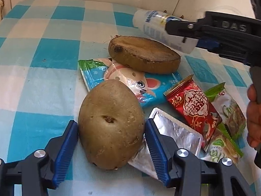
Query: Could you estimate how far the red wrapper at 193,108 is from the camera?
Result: Roughly 14.9 centimetres.
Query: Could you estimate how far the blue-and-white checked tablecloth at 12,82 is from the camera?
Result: Roughly 14.2 centimetres.
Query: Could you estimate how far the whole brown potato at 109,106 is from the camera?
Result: Roughly 11.3 centimetres.
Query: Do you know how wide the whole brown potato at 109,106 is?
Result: Around 5.3 centimetres across.
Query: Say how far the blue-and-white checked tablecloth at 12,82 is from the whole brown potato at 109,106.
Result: Around 10.9 centimetres.
